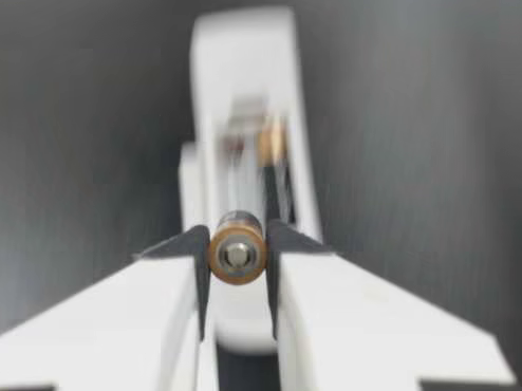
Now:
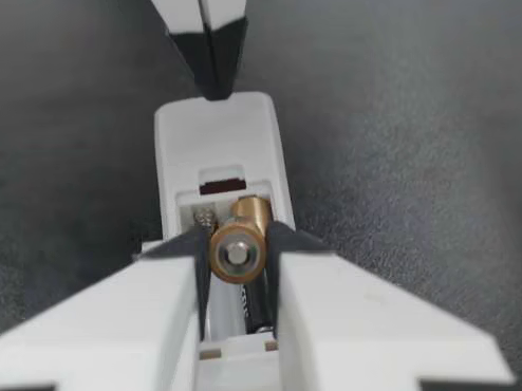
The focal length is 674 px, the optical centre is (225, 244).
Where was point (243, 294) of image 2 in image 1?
[263, 197]
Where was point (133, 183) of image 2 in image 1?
[171, 100]
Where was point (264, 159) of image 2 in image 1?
[282, 87]
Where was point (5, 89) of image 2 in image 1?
[57, 11]
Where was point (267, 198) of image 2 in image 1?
[283, 120]
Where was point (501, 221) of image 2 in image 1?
[471, 141]
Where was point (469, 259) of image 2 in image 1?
[442, 172]
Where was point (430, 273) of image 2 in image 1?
[410, 182]
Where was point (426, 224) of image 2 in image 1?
[410, 142]
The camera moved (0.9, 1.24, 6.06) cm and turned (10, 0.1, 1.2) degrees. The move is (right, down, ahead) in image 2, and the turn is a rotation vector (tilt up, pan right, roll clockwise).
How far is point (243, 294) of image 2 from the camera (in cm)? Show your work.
Match in image 1: (263, 197)
Lens distortion: small
Corrected for the turn = (263, 197) rotated by (-10, -0.1, -1.2) degrees = (262, 314)
Parallax in y = 314 - 294 = 20 px
Pixels from centre = 314 - 244 = 70 px
Depth = (focal length * move down - pixels from centre * move ahead) / parallax = (674 * 1.24 - 70 * 6.06) / 20 = (835.76 - 424.2) / 20 = 411.56 / 20 = 20.6 cm
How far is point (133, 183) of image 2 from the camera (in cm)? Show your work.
Match in image 1: (171, 100)
Lens distortion: small
Corrected for the turn = (171, 100) rotated by (-10, -0.1, -1.2) degrees = (169, 221)
Parallax in y = 221 - 183 = 38 px
Pixels from centre = 221 - 244 = -23 px
Depth = (focal length * move down - pixels from centre * move ahead) / parallax = (674 * 1.24 - (-23) * 6.06) / 38 = (835.76 - (-139.38)) / 38 = 975.14 / 38 = 25.7 cm
